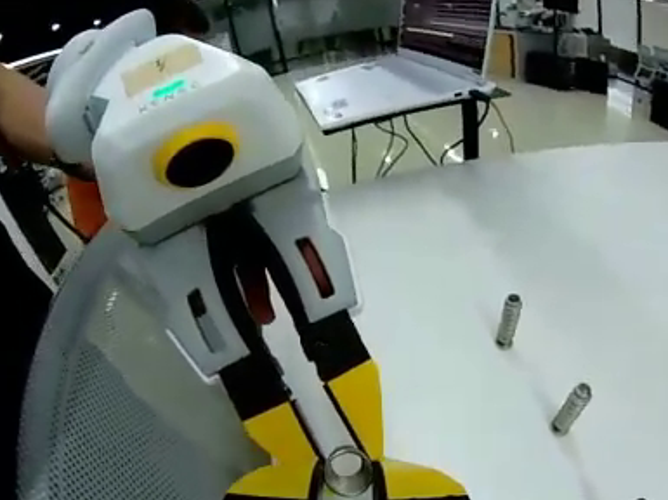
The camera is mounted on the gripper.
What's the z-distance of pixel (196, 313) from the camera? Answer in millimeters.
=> ~138 millimeters
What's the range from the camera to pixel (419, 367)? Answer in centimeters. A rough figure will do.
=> ~30 centimeters
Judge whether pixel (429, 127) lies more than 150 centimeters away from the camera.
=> yes
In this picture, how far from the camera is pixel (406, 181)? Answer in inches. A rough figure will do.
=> ~23 inches
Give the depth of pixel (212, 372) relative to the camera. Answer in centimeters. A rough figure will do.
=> ~13 centimeters
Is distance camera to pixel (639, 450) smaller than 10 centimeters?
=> no
